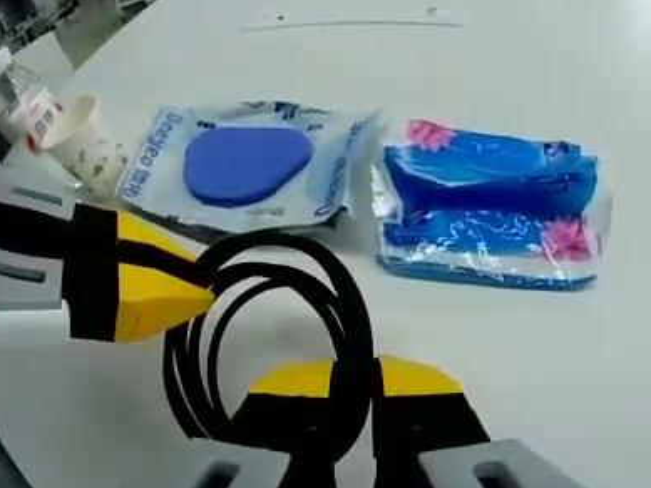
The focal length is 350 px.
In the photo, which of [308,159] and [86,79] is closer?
[308,159]

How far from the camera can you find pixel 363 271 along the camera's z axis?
203 mm

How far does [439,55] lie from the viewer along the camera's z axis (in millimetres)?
289

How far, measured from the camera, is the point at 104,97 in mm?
422

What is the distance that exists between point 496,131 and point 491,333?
0.15 m

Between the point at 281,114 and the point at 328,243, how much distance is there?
0.13 m

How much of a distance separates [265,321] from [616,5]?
614 millimetres

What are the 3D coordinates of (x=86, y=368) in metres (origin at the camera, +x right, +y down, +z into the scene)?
(-0.179, 0.099, 0.208)

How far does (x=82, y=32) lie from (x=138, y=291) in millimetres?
5161

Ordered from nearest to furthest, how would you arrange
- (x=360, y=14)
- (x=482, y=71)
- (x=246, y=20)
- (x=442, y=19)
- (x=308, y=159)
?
(x=308, y=159), (x=482, y=71), (x=442, y=19), (x=360, y=14), (x=246, y=20)

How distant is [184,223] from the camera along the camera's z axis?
23.3 cm

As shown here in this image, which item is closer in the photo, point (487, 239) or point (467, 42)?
point (487, 239)

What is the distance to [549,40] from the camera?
0.27m

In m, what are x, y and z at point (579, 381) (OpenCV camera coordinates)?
(0.130, 0.078, 0.139)

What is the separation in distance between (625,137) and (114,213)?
0.35 m

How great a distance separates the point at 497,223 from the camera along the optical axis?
18.7 centimetres

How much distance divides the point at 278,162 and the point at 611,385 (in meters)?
0.26

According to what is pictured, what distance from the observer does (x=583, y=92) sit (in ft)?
0.75

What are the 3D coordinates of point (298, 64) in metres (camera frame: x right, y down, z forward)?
(-0.030, -0.184, 0.330)

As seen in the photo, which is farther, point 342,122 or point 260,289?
point 342,122

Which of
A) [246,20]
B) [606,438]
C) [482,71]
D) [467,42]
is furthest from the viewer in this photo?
[246,20]

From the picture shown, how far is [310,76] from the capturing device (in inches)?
12.30

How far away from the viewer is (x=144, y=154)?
11.01 inches
